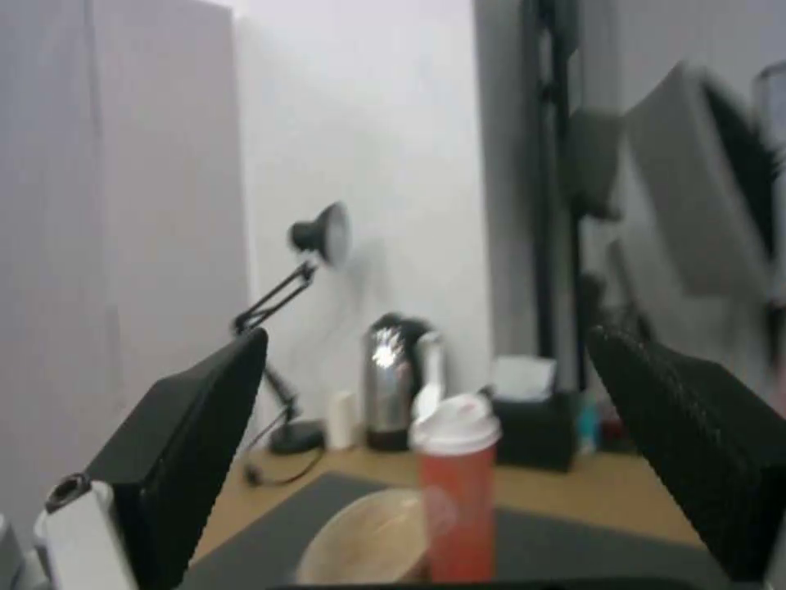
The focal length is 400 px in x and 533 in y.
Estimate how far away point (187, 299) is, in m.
1.259
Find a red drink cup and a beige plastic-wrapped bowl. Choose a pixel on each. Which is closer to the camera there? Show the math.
Red drink cup: at (456, 492), depth ≈ 37.9 cm
Beige plastic-wrapped bowl: at (368, 546), depth ≈ 52.9 cm
Compare the depths: 37.9 < 52.9
Answer: red drink cup
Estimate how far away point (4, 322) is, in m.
1.122
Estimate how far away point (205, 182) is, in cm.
129.3
